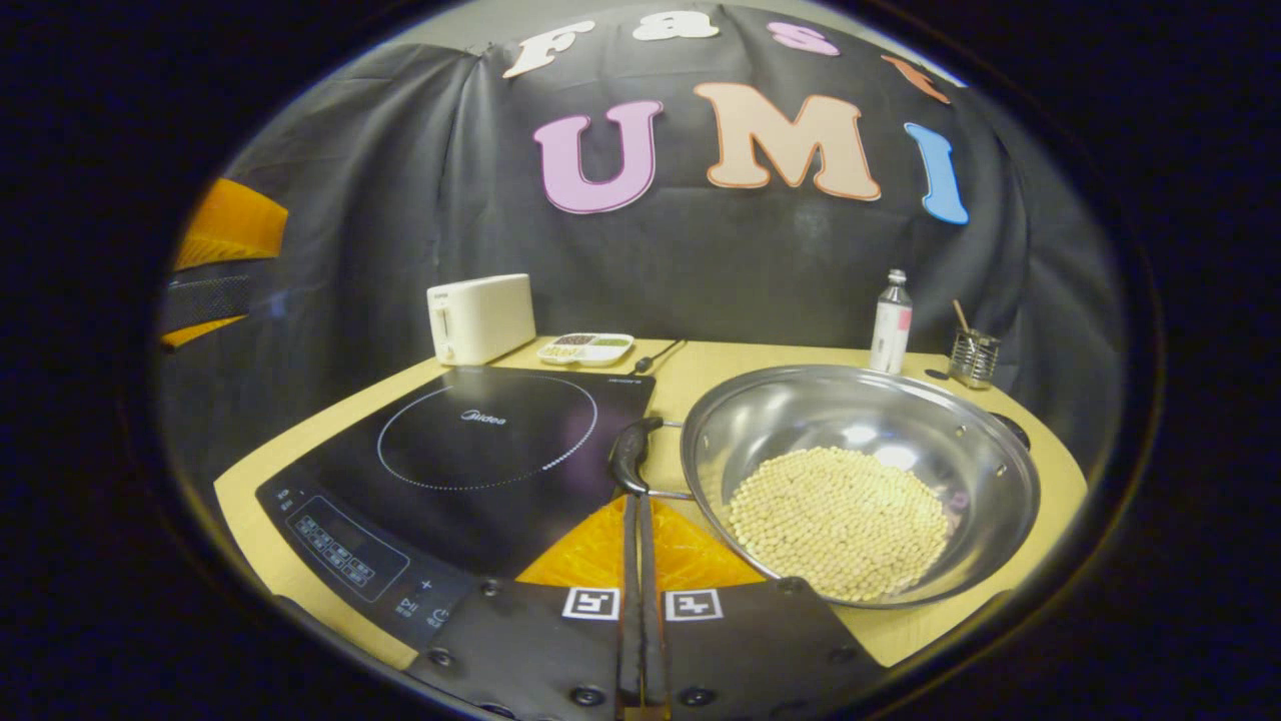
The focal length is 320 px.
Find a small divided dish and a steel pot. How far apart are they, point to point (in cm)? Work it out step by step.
Small divided dish: pixel (585, 347), depth: about 56.0 cm
Steel pot: pixel (900, 422), depth: about 23.0 cm
Difference across the image: about 36.1 cm
Depth difference = 56.0 - 23.0 = 33.0 cm
Distance = sqrt(difference across the image^2 + depth difference^2) = sqrt(36.1^2 + 33.0^2) = 48.9 cm
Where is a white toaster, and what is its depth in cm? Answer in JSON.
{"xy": [480, 319], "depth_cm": 47.3}
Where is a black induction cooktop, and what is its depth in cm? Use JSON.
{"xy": [471, 451], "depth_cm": 20.4}
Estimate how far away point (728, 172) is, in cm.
48.8
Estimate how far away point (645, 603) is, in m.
0.065
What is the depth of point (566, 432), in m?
0.237
